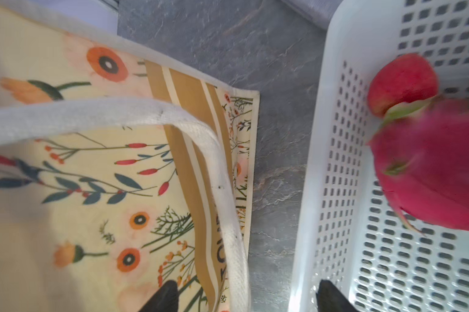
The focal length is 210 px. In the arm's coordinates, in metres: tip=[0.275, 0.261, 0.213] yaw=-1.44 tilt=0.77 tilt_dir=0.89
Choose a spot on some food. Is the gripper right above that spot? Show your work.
Food: pixel (406, 81)
Going straight down, the gripper lands at: (307, 245)
Offset right in the picture ~ 0.077 m
Offset up in the picture ~ 0.131 m
Picture right, in the arm's axes = (cos(yaw), sin(yaw)) = (cos(-1.44), sin(-1.44)) = (0.130, -0.991)
Picture up, in the arm's axes = (-sin(yaw), cos(yaw)) = (0.991, 0.130)
Move = offset right * picture right + offset up * picture up = 0.077 * (0.130, -0.991) + 0.131 * (0.991, 0.130) = (0.140, -0.059) m
Target = tip + move = (0.275, 0.261) + (0.140, -0.059) = (0.415, 0.202) m
Length of the move = sqrt(0.140**2 + (-0.059)**2) = 0.152 m
Lined up (within 0.02 m)? 0.152 >= 0.02, so no
